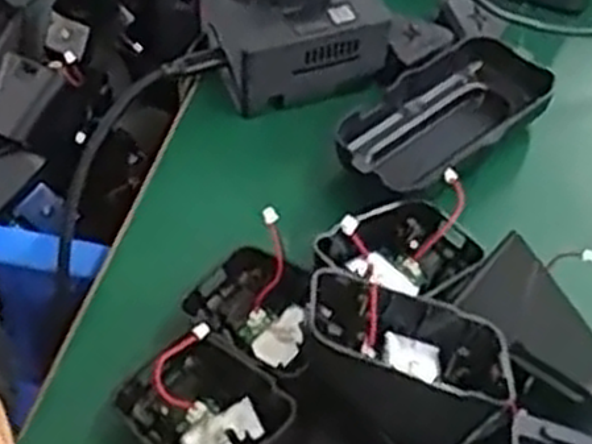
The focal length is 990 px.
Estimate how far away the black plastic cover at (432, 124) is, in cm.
45.7
